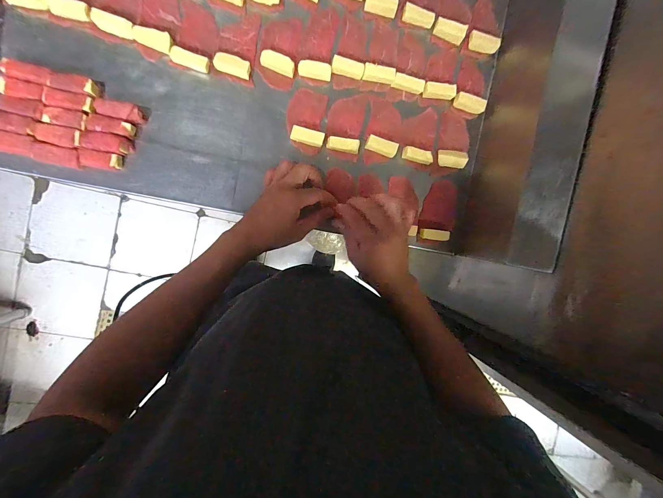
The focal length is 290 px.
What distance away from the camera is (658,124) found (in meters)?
0.286

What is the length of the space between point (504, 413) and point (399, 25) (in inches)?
22.08

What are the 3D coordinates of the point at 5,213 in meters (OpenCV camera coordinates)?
(-1.306, -0.142, 1.167)

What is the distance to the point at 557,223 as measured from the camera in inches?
14.10

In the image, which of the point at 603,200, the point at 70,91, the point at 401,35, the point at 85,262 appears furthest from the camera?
the point at 85,262

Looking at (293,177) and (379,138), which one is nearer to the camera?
(293,177)

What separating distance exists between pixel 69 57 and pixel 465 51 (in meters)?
0.578

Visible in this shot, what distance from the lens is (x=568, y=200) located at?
35.5 cm

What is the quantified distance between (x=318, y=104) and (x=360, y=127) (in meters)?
0.074

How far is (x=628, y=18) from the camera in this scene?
342 millimetres

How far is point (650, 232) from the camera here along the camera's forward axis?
268 mm

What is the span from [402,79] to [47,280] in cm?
154.8

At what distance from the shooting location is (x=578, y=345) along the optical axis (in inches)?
12.71

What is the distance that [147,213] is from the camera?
129.7 centimetres

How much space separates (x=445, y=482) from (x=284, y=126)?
0.497m

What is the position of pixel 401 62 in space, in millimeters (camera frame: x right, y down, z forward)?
(110, -293, 459)

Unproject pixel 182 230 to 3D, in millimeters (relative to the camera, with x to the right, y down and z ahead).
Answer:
(-712, -90, 1393)

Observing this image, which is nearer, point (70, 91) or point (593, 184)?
point (593, 184)

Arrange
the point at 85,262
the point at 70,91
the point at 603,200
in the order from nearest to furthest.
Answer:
the point at 603,200, the point at 70,91, the point at 85,262

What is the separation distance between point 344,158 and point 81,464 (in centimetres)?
45.2

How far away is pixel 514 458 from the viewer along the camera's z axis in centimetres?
31.4

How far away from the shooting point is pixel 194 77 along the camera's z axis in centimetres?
41.2

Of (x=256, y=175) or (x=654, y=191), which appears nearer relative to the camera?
(x=654, y=191)
